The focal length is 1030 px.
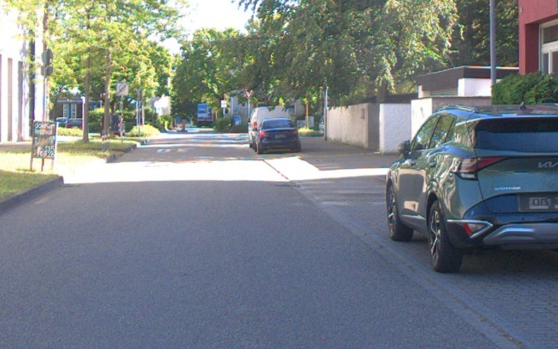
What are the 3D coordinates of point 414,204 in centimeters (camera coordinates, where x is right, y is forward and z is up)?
(154, 1193, -32)

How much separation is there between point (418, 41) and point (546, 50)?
1394cm

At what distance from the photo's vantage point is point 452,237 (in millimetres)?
10289

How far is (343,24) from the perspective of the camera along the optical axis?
3956 centimetres

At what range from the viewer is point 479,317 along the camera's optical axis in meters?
8.29

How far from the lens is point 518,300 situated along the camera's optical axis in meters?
8.92

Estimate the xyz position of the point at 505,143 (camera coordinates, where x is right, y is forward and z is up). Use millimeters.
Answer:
(2197, 10101, 295)

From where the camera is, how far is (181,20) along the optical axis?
6085 centimetres

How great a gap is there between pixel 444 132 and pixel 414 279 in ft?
6.26

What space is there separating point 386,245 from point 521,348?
569 centimetres

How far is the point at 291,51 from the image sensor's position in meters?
38.2

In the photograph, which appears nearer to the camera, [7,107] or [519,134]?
[519,134]

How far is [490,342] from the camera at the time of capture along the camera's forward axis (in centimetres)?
732

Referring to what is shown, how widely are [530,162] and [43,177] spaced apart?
15.4 meters

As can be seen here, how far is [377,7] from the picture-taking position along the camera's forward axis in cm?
3927

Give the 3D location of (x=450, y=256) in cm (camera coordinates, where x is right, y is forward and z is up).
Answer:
(171, 1044, -77)

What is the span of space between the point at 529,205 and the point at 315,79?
3338 cm

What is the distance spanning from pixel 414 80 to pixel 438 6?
22.1 feet

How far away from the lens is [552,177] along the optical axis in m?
9.90
